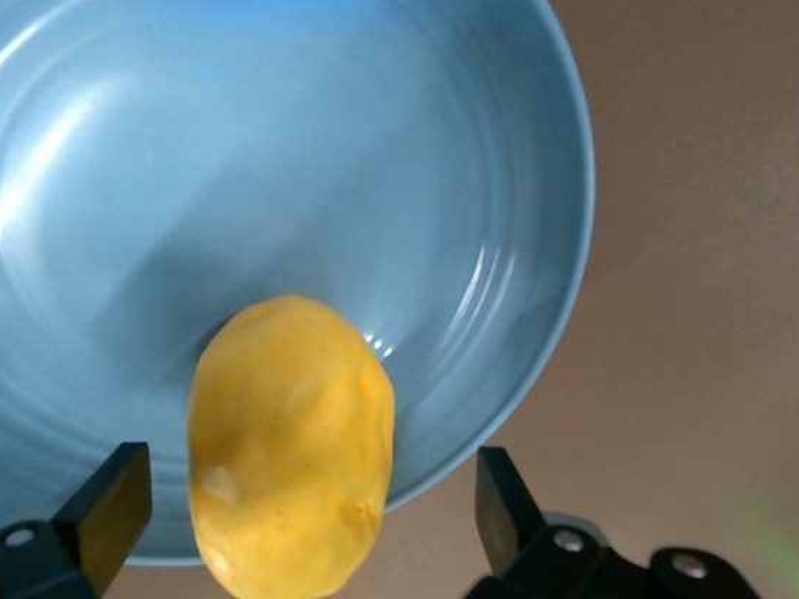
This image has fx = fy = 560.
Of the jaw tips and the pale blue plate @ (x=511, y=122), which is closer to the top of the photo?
the pale blue plate @ (x=511, y=122)
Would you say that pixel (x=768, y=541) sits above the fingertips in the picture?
nope
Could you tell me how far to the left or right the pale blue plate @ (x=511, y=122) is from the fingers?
5 centimeters right
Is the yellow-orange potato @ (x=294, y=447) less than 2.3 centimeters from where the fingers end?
nope
